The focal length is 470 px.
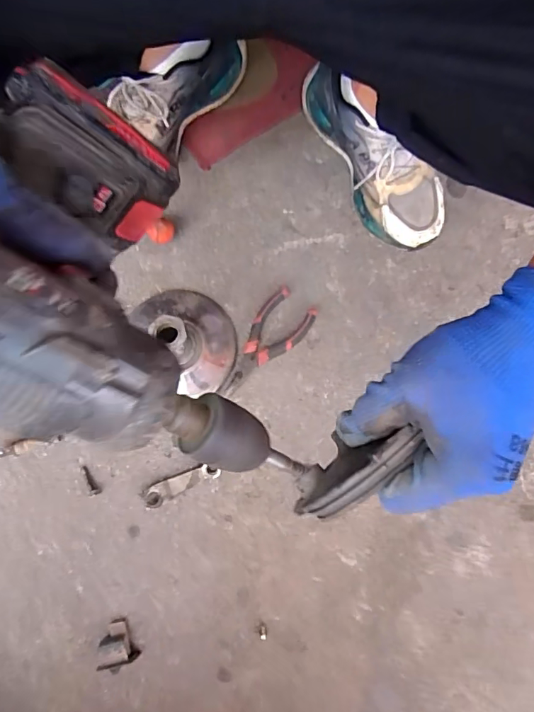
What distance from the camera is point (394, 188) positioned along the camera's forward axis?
542mm

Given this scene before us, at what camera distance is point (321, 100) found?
22.72 inches

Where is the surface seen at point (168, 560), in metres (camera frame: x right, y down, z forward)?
(-0.107, 0.222, 0.512)

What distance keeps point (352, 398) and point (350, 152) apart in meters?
0.287

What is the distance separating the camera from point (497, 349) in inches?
8.60

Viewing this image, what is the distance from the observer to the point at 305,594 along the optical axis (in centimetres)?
50.4

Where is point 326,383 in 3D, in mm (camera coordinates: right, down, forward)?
(70, 33, 558)

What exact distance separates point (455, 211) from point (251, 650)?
56.2 cm

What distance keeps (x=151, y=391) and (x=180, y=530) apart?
36.0 cm

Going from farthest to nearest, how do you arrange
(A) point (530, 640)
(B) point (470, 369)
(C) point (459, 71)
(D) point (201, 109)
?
(D) point (201, 109) > (A) point (530, 640) > (C) point (459, 71) > (B) point (470, 369)

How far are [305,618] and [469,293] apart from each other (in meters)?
0.422

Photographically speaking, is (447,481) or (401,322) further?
(401,322)

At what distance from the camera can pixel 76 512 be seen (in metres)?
0.520

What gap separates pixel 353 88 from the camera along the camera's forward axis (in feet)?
1.635

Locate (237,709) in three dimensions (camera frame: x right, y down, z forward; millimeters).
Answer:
(-30, 360, 480)

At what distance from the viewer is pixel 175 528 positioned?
518 mm

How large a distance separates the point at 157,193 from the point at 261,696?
493 millimetres

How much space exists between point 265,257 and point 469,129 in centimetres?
28.7

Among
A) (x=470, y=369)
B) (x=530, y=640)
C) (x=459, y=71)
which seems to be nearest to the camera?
(x=470, y=369)

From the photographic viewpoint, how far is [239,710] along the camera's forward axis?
0.480 m

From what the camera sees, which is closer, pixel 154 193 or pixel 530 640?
pixel 154 193

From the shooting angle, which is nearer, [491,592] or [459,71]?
[459,71]

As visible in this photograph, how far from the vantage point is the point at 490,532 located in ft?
1.764
